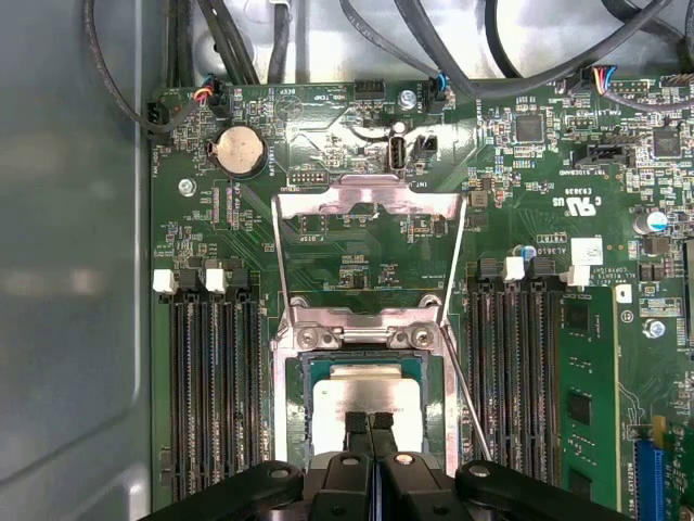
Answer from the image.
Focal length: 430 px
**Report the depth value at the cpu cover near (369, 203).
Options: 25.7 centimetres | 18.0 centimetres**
18.0 centimetres

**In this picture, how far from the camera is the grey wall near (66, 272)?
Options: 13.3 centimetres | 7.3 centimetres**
13.3 centimetres

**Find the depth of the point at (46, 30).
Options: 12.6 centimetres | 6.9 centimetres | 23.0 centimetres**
12.6 centimetres

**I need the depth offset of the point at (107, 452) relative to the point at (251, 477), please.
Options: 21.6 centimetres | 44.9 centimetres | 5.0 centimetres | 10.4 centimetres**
5.0 centimetres

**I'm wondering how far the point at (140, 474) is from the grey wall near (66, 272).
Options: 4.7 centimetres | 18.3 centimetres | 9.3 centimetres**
9.3 centimetres

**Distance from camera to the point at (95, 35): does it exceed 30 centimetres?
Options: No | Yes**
No

